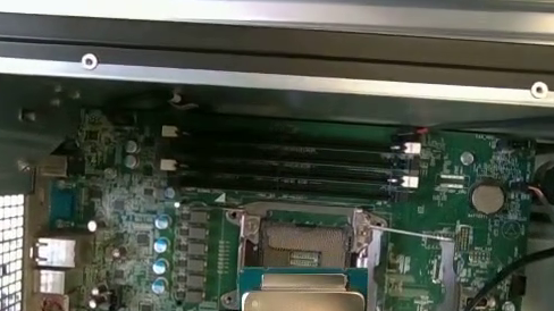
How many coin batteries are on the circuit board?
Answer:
There is one coin battery on the board.
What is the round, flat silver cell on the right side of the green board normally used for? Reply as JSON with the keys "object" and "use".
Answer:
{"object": "coin cell battery", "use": "keeps the computer's clock and firmware settings powered when the machine is off"}
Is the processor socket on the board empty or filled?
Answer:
The processor socket is empty.
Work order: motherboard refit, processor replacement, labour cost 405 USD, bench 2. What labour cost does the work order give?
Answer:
405 USD
Edge to edge, how wide is the round coin battery at (488, 198)? Roughly is fine.
Answer:
2 cm
